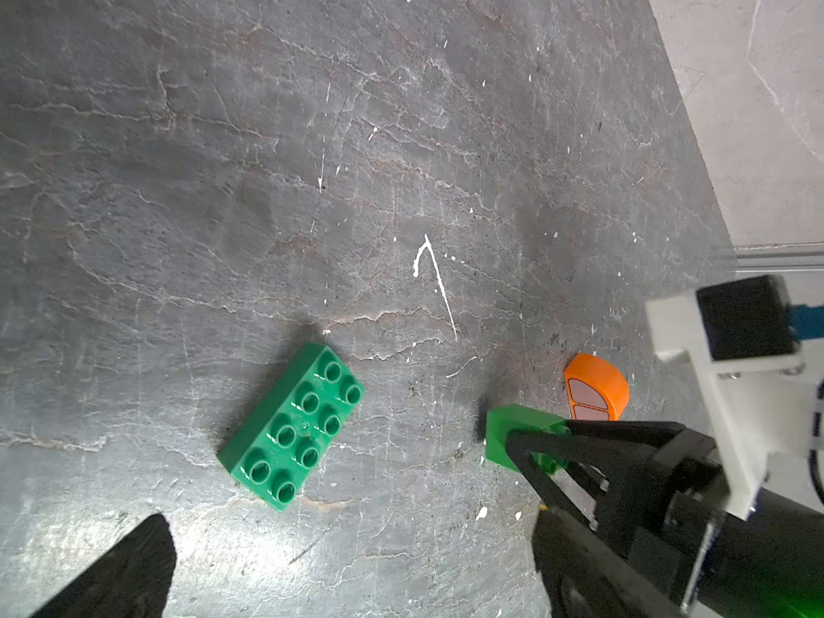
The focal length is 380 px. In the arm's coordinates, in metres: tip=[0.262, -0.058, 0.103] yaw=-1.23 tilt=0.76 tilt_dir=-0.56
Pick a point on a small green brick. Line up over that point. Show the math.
Small green brick: pixel (504, 426)
Where the gripper would land: (248, 450)
Gap right in the picture ≈ 0.171 m
Gap up in the picture ≈ -0.018 m, after correcting for the viewing angle (in raw pixels, the point is above the landing spot)
Picture right, in the arm's axes = (cos(yaw), sin(yaw)) = (cos(-1.23), sin(-1.23)) = (0.334, -0.942)
Picture up, in the arm's axes = (-sin(yaw), cos(yaw)) = (0.942, 0.334)
Move = gap right × picture right + gap up × picture up = 0.171 × (0.334, -0.942) + (-0.018) × (0.942, 0.334) = (0.040, -0.167) m
Goal = tip + move = (0.262, -0.058) + (0.040, -0.167) = (0.302, -0.225) m
Distance to move = √(0.040² + (-0.167)²) = 0.172 m
Lined up before the move (within 0.02 m)? 0.172 ≥ 0.02, so no
